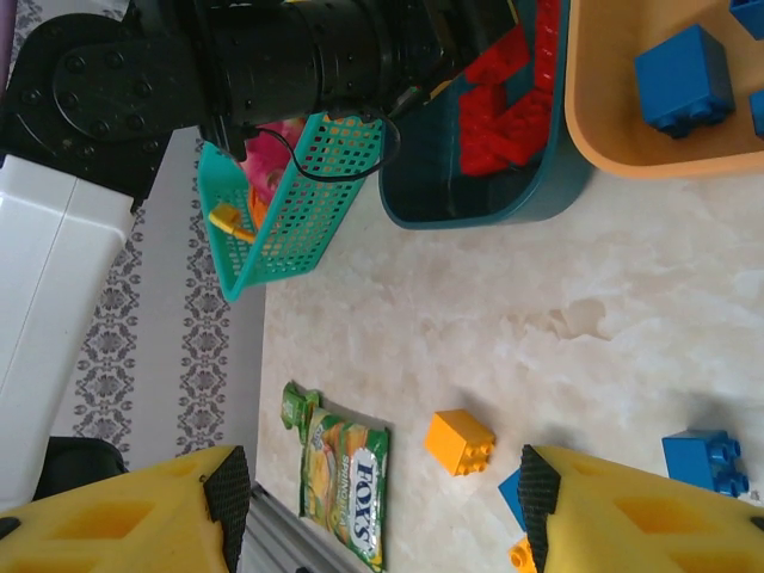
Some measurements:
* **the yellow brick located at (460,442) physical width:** 5.4 cm
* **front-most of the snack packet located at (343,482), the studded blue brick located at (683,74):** the studded blue brick
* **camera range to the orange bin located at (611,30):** 25.8 cm
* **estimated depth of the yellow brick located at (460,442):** 34.1 cm
